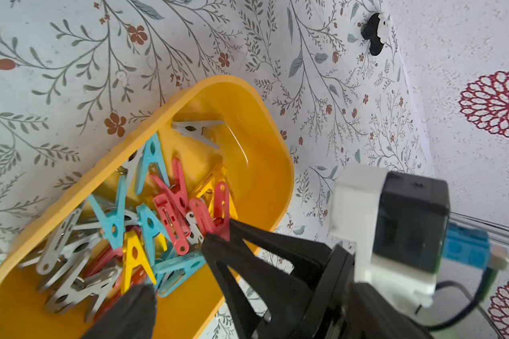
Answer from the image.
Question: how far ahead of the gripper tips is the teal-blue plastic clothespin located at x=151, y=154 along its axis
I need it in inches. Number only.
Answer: 6.0

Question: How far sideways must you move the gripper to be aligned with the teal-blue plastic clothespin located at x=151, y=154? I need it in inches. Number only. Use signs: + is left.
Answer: 3.8

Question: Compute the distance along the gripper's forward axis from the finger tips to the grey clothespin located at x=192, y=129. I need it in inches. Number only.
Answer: 7.2

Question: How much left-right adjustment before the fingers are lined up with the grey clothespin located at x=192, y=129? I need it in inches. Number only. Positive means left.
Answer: 2.5

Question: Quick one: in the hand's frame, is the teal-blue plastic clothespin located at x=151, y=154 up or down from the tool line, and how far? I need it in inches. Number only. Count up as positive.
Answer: -1.2

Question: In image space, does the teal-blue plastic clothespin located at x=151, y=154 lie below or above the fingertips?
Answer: above

